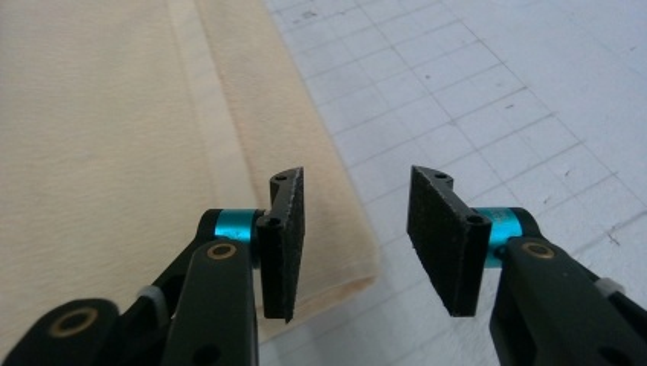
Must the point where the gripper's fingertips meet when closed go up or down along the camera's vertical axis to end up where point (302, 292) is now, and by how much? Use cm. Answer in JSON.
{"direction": "down", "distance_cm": 3.7}

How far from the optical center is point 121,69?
7.33 inches

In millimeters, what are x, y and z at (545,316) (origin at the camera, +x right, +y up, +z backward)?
(35, -21, -52)

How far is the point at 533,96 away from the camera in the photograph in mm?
168

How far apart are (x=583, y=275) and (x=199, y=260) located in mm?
73

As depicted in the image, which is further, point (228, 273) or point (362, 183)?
point (362, 183)

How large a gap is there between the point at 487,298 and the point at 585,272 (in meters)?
0.071

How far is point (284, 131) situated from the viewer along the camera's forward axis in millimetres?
166

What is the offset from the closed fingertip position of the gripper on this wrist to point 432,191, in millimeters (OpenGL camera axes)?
(20, 4, 24)

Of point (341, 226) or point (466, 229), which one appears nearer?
point (466, 229)

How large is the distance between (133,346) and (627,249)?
17.4 cm

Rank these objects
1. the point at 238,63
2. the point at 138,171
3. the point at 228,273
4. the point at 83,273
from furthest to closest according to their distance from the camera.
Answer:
the point at 238,63
the point at 138,171
the point at 83,273
the point at 228,273

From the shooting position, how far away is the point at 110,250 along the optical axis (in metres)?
0.141

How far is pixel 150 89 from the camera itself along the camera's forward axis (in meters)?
0.180

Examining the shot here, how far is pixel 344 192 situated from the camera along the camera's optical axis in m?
0.150

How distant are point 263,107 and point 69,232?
0.105 m

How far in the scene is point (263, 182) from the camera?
15.0 centimetres

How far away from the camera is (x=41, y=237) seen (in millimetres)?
144

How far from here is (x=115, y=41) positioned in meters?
0.196

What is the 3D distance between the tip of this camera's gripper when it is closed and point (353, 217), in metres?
0.033

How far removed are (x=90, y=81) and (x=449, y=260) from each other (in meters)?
0.204

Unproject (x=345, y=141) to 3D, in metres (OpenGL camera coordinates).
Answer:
(0.011, 0.020, -0.159)

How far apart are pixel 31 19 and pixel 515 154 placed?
0.291 meters

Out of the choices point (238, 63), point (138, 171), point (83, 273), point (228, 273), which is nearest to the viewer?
point (228, 273)

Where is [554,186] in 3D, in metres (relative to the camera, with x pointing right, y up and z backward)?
(0.103, -0.002, -0.146)

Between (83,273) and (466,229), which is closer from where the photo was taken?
(466,229)

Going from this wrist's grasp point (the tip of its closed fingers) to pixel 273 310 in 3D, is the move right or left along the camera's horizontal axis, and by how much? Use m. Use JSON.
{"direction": "left", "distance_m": 0.020}
